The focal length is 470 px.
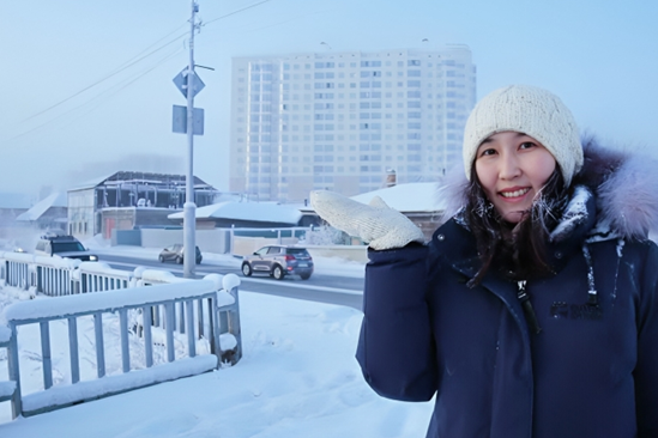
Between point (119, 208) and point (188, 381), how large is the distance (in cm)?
2291

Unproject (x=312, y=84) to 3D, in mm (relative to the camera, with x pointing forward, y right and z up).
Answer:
(14109, -476, 4037)

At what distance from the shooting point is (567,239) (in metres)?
1.17

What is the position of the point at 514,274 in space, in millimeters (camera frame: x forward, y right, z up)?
(1202, 488, -146)

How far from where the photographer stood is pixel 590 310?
44.1 inches

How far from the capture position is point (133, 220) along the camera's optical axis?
2861 centimetres

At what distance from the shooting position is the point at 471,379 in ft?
3.92

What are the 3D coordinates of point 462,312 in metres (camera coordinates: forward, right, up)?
(1.24, 0.36, -0.25)

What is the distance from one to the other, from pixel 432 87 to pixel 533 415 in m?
13.2

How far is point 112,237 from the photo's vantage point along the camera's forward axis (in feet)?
96.1

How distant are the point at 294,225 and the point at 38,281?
2859cm

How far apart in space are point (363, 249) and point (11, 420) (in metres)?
20.3

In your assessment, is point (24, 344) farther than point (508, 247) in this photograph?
Yes

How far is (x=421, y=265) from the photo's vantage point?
1.24 metres

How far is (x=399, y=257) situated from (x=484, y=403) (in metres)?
0.42

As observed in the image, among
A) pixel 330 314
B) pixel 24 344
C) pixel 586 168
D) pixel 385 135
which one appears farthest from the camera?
pixel 385 135

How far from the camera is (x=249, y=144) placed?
14922 millimetres

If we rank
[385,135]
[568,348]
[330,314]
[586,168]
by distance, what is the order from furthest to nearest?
[385,135] > [330,314] > [586,168] > [568,348]

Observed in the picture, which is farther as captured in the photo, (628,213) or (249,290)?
(249,290)

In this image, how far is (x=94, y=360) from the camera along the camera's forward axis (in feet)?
21.6

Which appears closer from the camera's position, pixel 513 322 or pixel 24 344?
pixel 513 322

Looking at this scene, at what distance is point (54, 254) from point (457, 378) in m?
17.2

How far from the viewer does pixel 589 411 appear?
1.11 metres
